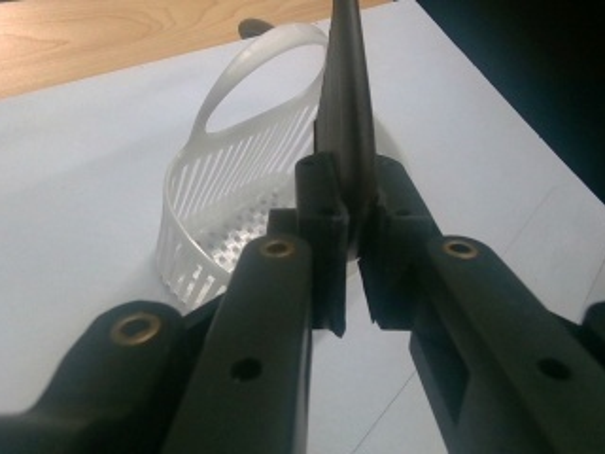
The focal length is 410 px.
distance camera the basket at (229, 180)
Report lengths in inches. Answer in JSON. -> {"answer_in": 10.0}
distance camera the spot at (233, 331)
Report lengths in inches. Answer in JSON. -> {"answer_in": 2.4}
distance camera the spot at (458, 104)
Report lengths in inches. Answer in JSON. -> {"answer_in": 18.2}
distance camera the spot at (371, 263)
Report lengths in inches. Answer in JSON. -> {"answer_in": 3.7}
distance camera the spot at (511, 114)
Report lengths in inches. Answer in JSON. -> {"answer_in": 19.7}
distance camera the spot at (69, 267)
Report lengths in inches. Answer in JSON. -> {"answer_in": 9.0}
